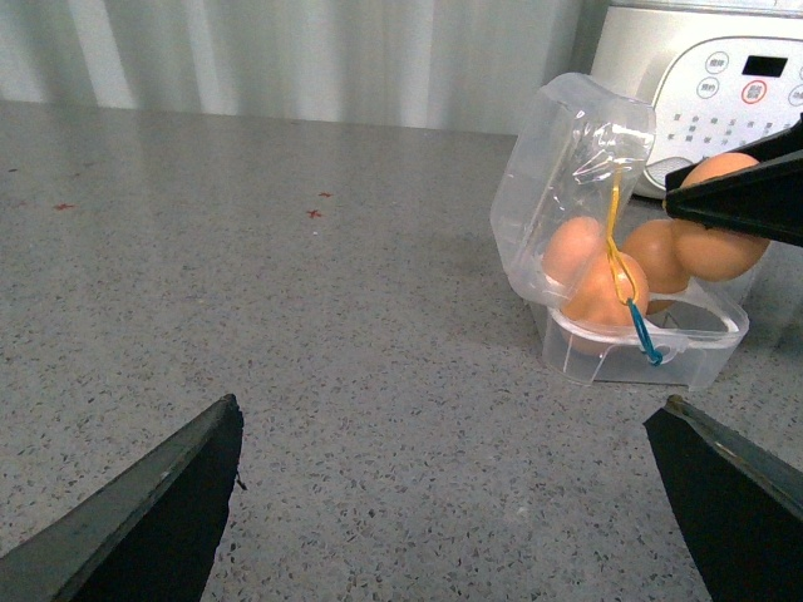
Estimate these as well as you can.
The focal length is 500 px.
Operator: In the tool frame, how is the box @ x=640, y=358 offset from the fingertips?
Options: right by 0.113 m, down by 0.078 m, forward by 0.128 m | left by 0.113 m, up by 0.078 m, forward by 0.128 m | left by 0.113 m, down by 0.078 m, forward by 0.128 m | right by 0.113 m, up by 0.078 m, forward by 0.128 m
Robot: right by 0.113 m, down by 0.078 m, forward by 0.128 m
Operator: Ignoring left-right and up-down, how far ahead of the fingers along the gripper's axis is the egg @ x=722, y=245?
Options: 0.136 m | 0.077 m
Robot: 0.136 m
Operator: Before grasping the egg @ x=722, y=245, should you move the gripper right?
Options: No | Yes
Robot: Yes
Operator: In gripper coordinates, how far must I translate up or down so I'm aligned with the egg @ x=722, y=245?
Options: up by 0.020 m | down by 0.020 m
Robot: down by 0.020 m
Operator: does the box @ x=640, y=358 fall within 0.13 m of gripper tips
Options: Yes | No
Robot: No
